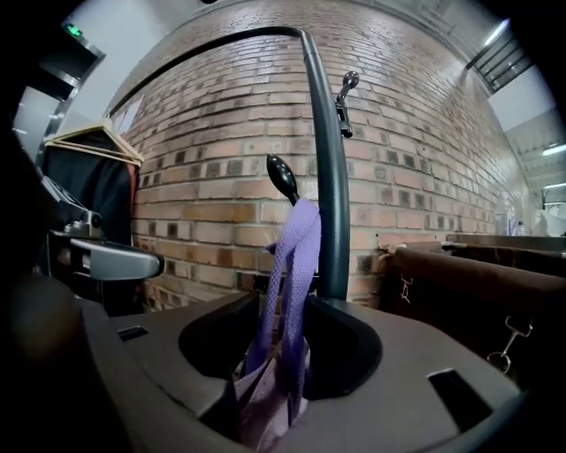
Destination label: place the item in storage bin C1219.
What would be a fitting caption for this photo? Purple straps hang from a black knob in front of a brick wall.
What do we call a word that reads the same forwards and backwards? It is called a palindrome.
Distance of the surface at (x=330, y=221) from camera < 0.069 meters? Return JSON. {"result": false}
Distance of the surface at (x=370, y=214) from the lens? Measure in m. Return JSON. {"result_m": 0.317}
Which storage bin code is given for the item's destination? Bin C1219
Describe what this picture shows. A wide-angle view shows purple fabric straps hanging on a dark knob beside a black metal pole, with a brick wall behind, a wooden hanger with dark clothing on the left and a brown item with metal clasps on the right.
